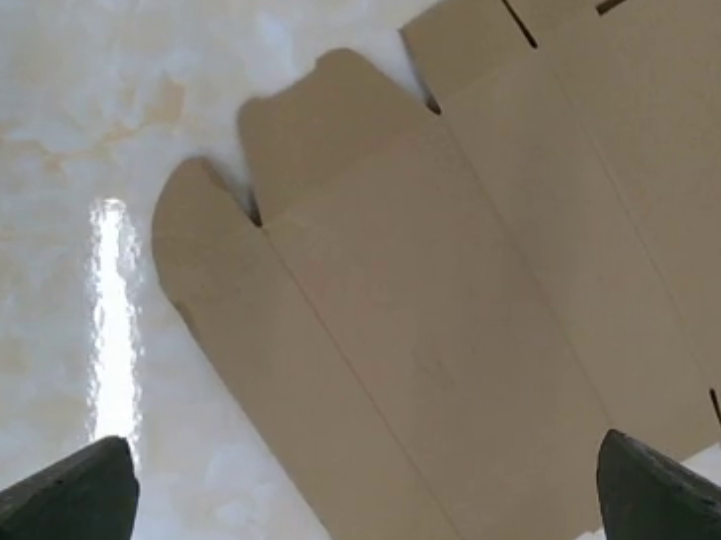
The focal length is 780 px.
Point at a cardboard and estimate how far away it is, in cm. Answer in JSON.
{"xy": [644, 230], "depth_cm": 37.1}
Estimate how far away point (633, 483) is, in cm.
13.0
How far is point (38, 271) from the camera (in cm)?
32.1
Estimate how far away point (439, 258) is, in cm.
35.4
